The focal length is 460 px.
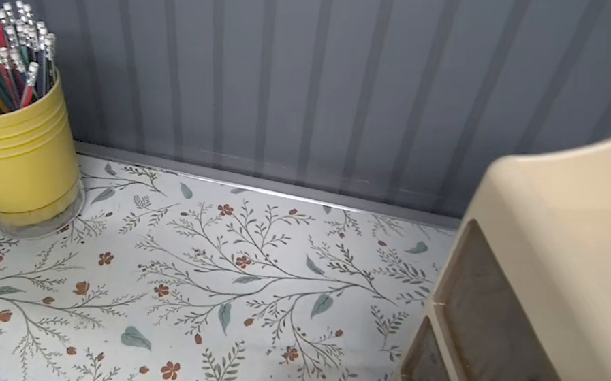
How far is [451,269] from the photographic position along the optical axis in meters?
0.253

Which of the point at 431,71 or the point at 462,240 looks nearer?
the point at 462,240

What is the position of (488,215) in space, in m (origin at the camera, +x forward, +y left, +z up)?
(0.216, -0.076, -0.010)

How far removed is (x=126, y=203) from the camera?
52.7 centimetres

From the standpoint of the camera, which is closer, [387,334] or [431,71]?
[387,334]

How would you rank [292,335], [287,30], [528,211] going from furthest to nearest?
[287,30] → [292,335] → [528,211]

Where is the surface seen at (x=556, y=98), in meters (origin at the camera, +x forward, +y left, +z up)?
(0.492, -0.236, 0.084)

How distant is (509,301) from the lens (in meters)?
0.205

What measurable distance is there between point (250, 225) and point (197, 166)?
0.120 meters

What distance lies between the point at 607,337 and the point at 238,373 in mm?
308

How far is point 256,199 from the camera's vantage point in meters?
0.563

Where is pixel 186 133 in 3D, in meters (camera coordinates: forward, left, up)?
(0.579, 0.159, 0.070)

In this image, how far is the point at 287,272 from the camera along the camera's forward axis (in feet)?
1.609

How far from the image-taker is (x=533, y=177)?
220 millimetres

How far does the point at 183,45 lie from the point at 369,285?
12.58 inches

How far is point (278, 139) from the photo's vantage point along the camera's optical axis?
56.5cm

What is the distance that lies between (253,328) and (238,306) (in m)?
0.028

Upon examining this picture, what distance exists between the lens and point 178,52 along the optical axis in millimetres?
512

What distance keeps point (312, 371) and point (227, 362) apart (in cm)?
7.6

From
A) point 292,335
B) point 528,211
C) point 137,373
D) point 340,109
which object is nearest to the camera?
point 528,211

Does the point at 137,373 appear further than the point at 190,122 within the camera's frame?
No

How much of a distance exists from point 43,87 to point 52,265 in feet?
0.573

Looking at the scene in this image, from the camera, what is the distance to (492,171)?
22.0cm
